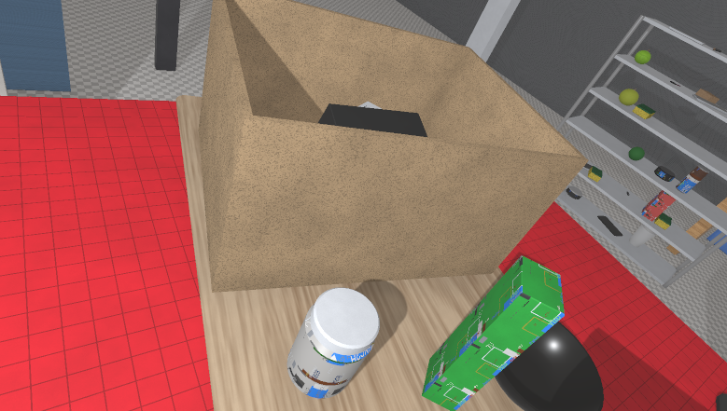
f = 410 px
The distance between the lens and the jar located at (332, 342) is 33.8 cm.
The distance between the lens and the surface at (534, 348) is 52.7 cm.
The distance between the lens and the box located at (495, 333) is 35.3 cm.
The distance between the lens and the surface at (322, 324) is 34.4 cm.
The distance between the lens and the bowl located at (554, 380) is 50.3 cm.
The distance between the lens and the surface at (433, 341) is 49.3 cm.
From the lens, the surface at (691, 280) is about 210.2 cm away.
